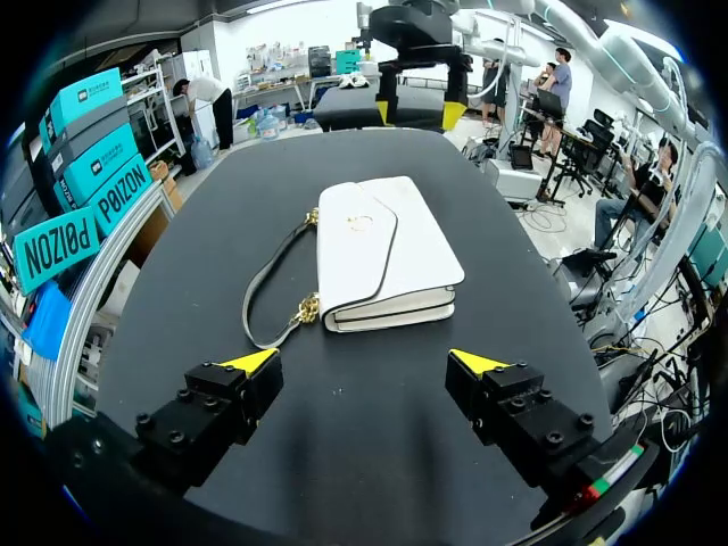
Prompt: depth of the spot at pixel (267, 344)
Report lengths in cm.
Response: around 23.6cm

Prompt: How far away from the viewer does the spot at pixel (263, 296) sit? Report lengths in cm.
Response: around 27.9cm

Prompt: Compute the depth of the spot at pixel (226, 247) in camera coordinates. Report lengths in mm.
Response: around 342mm

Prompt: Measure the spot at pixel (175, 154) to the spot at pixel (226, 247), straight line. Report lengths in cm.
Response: around 353.5cm

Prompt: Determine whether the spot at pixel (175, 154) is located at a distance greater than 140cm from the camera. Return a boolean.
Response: true

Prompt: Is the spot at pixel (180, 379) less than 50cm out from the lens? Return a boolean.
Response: true

